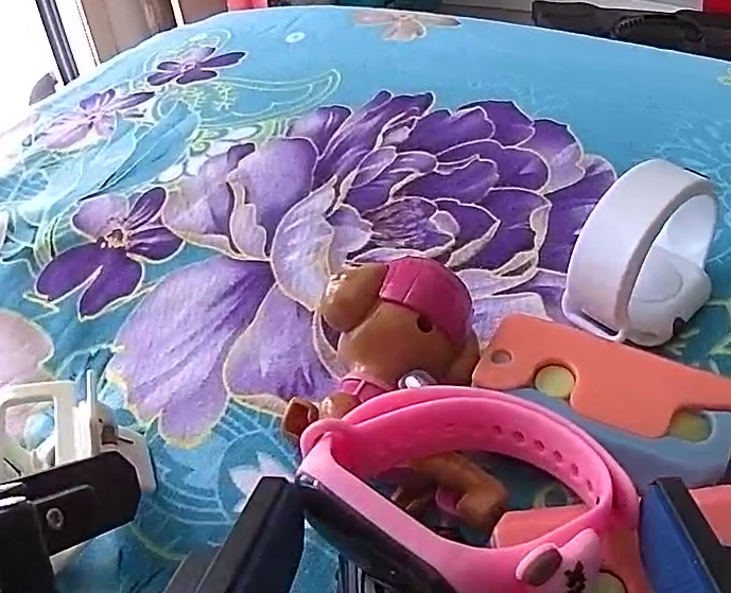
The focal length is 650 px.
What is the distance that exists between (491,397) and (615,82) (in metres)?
0.237

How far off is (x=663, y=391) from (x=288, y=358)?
4.52 inches

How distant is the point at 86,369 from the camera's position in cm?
21.9

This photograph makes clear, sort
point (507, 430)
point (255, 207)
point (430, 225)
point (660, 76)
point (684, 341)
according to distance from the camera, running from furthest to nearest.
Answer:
point (660, 76) > point (255, 207) > point (430, 225) > point (684, 341) > point (507, 430)

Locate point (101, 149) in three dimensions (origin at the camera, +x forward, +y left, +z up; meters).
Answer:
(0.344, 0.152, 0.083)

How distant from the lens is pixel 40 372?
223 millimetres

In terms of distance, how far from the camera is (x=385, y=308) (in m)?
0.171

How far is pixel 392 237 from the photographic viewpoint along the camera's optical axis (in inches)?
9.71

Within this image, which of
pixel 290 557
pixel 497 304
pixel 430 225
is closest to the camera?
pixel 290 557

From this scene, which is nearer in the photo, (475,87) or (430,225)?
(430,225)

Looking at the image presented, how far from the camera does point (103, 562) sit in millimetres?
160

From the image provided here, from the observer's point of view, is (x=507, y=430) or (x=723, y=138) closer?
(x=507, y=430)

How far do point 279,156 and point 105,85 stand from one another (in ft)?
0.674

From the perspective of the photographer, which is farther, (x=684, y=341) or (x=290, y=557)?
(x=684, y=341)

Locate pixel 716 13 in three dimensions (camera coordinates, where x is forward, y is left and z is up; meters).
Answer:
(1.120, -0.707, 0.606)

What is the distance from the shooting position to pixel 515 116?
294 mm

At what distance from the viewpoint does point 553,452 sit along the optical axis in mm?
128

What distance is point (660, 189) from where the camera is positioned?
169 millimetres

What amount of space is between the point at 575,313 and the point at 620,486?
8.6 cm

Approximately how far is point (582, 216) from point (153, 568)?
0.622 ft

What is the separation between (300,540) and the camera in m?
0.108

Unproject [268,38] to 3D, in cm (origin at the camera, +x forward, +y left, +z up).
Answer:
(42.1, 7.1, 17.6)
